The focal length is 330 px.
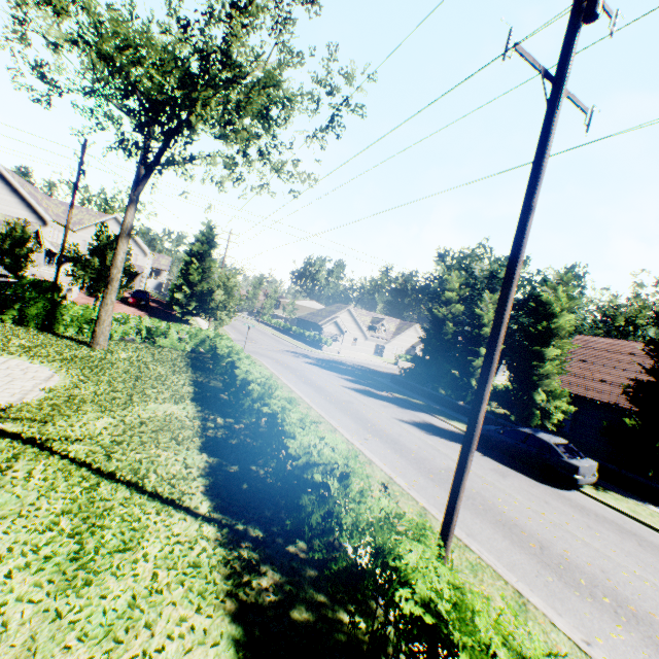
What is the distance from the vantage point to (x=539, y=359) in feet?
67.6

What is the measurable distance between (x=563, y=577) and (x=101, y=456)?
35.7 ft

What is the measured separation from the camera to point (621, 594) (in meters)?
7.24

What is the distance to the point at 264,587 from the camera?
5.25 metres

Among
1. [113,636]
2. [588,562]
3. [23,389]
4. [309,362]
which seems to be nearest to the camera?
[113,636]

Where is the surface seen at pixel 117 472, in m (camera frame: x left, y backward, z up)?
(4.69, -7.30, -3.16)

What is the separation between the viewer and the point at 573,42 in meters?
5.12

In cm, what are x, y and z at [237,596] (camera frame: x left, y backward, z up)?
(139, -496, -402)

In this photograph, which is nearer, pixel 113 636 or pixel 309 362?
pixel 113 636

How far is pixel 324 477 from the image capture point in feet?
20.9

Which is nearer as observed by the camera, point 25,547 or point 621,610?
point 25,547

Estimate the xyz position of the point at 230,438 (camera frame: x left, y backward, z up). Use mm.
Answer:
(3166, -10500, -3462)

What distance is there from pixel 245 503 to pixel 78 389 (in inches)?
326

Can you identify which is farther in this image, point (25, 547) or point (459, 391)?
point (459, 391)

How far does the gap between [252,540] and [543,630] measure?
5222mm

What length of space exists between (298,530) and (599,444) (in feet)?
67.7

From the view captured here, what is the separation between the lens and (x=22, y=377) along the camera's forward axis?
37.4 ft

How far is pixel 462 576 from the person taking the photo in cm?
647

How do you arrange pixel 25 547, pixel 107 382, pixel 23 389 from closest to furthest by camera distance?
pixel 25 547
pixel 23 389
pixel 107 382

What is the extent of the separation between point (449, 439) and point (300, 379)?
33.6 feet

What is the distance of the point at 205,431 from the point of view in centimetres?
1050

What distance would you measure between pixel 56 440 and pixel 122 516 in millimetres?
3529

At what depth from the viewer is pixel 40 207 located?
38531 millimetres
